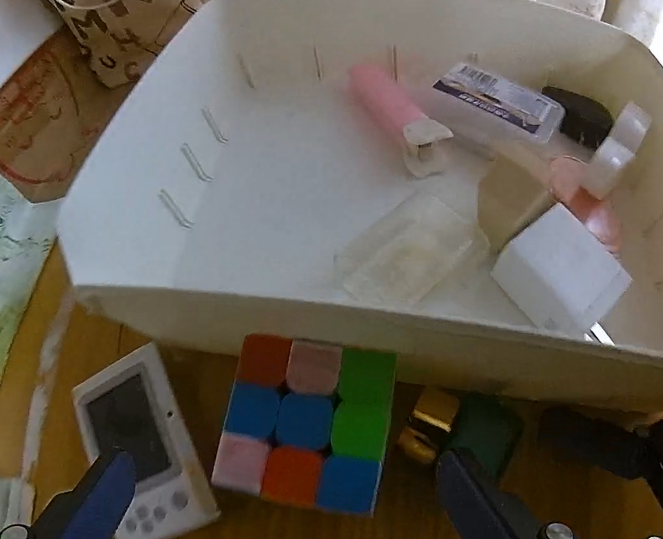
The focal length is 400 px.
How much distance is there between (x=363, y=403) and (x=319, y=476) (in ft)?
0.089

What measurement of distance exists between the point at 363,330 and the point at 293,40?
244 mm

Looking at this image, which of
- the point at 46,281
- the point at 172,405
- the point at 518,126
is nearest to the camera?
the point at 172,405

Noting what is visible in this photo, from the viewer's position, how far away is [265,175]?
244mm

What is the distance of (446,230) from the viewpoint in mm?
207

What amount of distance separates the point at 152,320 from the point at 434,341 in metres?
0.106

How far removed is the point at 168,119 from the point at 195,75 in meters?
0.044

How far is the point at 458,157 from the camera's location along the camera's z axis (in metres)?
0.239

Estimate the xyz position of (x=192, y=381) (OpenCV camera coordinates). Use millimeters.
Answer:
(-70, 55, 186)

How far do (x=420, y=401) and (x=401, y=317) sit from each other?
0.058 meters

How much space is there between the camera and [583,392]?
0.132 m

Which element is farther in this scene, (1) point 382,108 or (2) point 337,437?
(1) point 382,108

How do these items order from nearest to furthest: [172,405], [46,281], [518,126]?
[172,405], [518,126], [46,281]

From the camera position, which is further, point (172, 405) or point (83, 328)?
point (83, 328)

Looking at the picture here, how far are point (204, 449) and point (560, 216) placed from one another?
0.209 meters

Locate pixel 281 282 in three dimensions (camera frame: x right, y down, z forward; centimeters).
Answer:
(-2.6, 0.7, 20.4)

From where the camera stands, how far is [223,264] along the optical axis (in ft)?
0.701

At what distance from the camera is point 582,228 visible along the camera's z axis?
0.564 feet

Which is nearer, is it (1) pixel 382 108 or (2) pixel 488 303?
(2) pixel 488 303

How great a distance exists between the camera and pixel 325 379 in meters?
0.126

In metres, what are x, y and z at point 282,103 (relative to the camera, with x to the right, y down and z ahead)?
(-0.033, -0.127, 0.281)

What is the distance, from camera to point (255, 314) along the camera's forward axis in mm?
116

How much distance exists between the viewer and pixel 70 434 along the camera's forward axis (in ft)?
0.572
